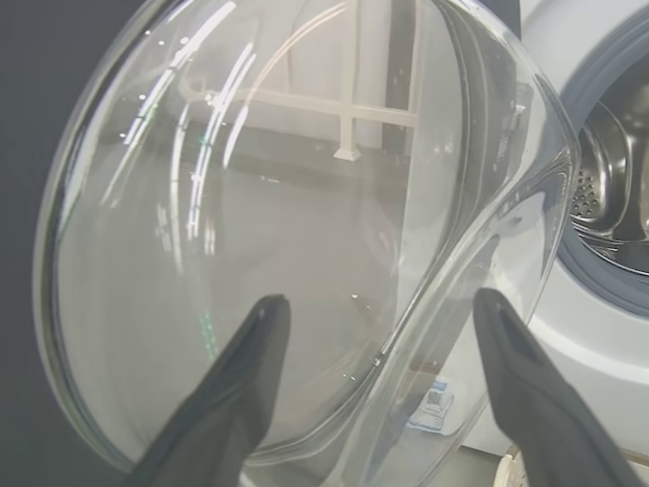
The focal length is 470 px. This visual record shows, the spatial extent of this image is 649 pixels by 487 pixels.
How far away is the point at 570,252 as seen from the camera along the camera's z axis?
44.0cm

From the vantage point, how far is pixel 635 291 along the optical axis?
443mm

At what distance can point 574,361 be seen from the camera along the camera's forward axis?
48.3 cm

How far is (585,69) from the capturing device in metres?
0.356

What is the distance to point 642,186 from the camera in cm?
66.0

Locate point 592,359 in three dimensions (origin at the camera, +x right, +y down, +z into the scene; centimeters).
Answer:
(29.1, 12.8, 48.5)

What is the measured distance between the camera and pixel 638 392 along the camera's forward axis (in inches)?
18.77

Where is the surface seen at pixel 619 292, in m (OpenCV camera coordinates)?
(0.300, 0.051, 0.448)

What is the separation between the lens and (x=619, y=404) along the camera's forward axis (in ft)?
1.622

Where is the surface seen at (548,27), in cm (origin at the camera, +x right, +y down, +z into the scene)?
(17.9, -17.6, 35.1)

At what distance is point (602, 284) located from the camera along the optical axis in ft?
1.476

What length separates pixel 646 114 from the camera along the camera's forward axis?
60.7 cm
